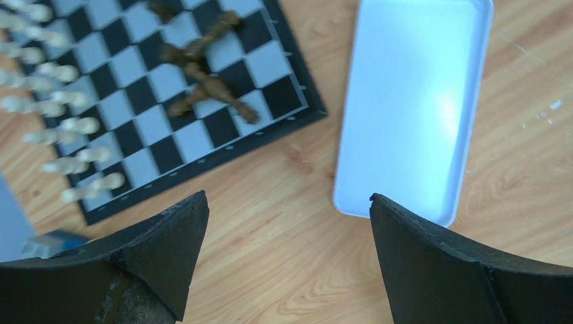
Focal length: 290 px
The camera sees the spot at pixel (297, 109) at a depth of twenty-five centimetres.
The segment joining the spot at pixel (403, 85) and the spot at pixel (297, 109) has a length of nine centimetres.
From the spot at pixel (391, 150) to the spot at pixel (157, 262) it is twenty-one centimetres.
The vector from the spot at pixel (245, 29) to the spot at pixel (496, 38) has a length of twenty-one centimetres.
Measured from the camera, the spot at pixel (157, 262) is nine centimetres away.
